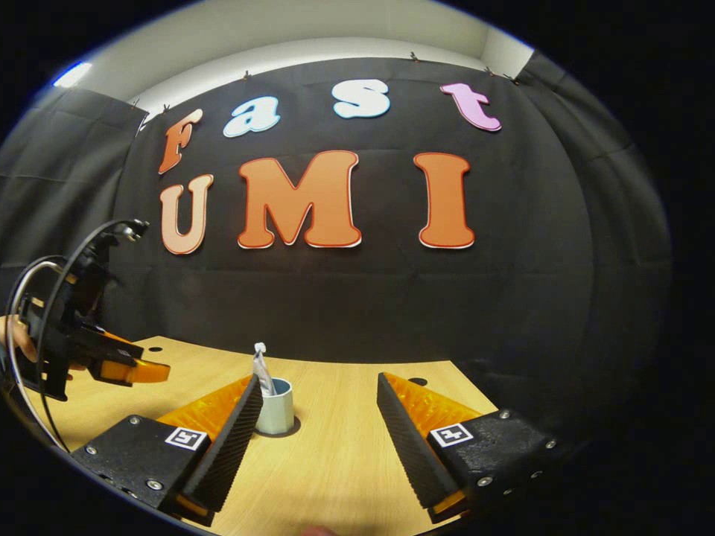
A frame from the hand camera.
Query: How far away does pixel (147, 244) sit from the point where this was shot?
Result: 702 mm.
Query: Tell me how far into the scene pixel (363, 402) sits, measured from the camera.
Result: 441 mm.
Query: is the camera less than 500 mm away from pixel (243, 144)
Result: No.
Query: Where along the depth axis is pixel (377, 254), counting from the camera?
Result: 609 mm.
